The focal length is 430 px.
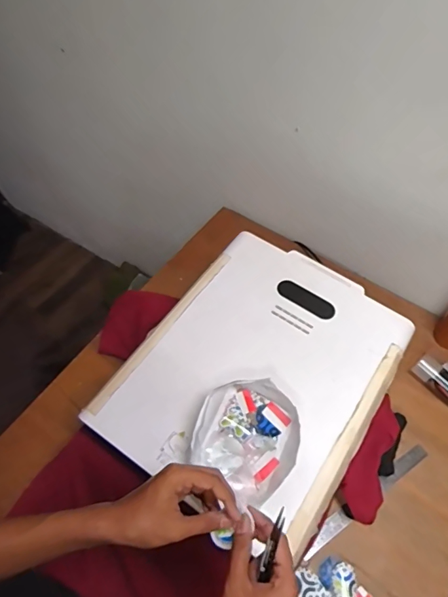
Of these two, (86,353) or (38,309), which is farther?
(38,309)

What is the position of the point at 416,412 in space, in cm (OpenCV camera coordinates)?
(40.6, 24.1, 89.7)

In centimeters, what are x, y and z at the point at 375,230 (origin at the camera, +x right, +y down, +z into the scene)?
(37.7, -16.8, 105.8)

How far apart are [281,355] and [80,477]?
0.421m

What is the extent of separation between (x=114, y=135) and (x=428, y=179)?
1.035 meters

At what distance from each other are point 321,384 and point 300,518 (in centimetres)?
21.5

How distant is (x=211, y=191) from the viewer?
6.038ft

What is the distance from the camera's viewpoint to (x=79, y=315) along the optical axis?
1813mm

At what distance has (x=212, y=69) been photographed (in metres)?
1.336

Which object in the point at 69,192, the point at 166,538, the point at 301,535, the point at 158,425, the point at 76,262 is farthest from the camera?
the point at 76,262

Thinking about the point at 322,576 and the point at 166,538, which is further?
the point at 322,576

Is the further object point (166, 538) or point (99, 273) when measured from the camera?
point (99, 273)

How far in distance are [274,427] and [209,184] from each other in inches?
51.99

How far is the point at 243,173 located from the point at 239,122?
19.5cm

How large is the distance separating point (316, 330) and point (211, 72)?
96.5 centimetres

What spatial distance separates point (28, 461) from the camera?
82.9 centimetres

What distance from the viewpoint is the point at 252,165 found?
5.407 ft

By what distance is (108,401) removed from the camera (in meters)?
0.720

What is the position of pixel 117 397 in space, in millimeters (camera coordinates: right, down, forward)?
(-181, 168, 724)

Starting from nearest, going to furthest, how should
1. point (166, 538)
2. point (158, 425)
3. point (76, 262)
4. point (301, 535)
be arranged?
point (166, 538) → point (301, 535) → point (158, 425) → point (76, 262)

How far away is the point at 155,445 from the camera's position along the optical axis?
0.690 m

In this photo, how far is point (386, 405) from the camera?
2.725ft

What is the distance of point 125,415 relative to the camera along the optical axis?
715 mm
